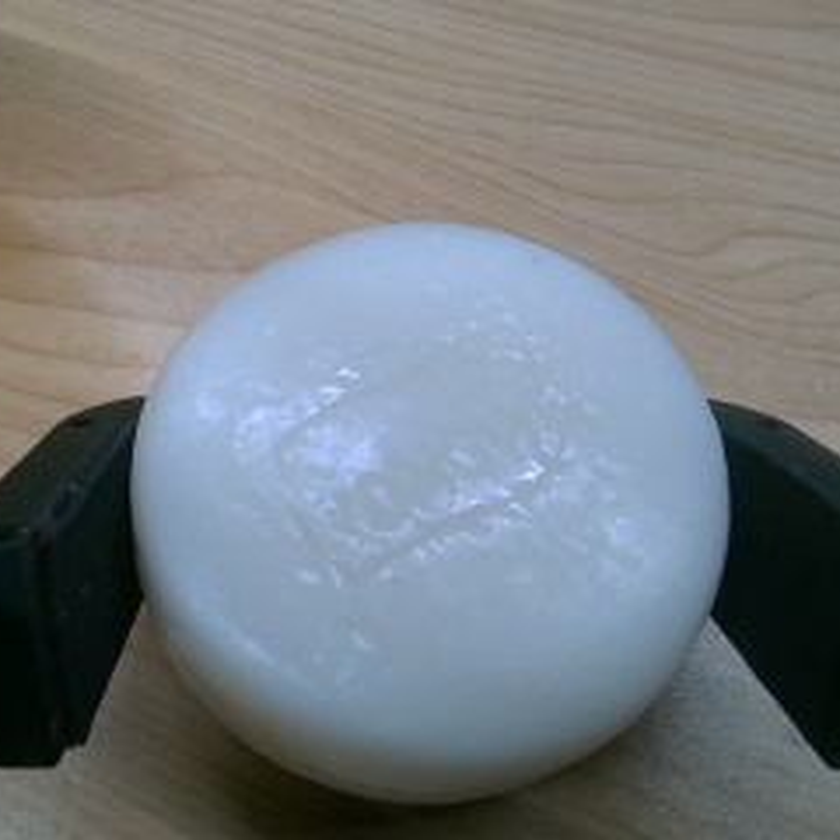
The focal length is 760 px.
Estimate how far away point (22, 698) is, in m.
0.066
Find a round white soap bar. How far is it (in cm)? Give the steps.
Location: (428, 463)
Endpoints: (134, 512), (726, 512)
Size in pixels = 726 - 134 = 592 px
Physical size ≈ 5.7 cm
Distance from the camera = focal length × physical size / size in pixels = 760 × 5.7 / 592 = 7.3 cm
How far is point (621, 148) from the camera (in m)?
0.151
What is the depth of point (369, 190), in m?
0.145
